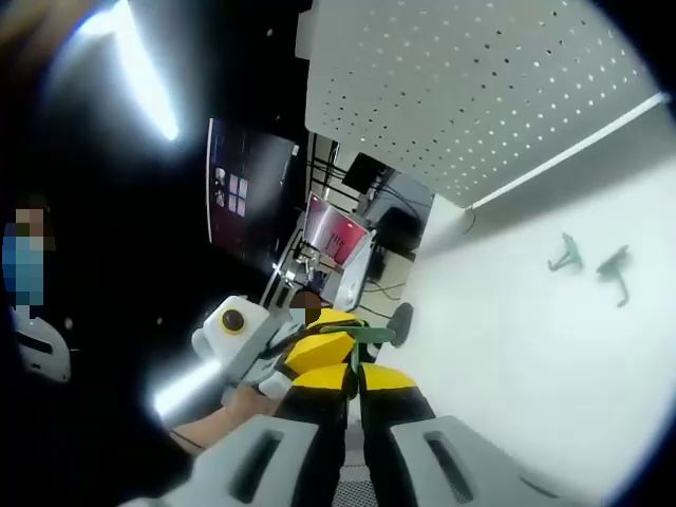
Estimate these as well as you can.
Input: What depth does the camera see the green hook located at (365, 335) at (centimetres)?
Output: Its depth is about 12.5 cm.
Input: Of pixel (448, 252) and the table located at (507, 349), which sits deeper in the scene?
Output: I'd go with pixel (448, 252).
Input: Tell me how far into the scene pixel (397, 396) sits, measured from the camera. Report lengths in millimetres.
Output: Roughly 72 mm from the viewpoint.
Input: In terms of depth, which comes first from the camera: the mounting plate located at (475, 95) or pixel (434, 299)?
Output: Going with the mounting plate located at (475, 95).
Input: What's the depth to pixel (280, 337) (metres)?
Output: Depth: 0.206 m.
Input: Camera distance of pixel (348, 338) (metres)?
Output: 0.117 m.
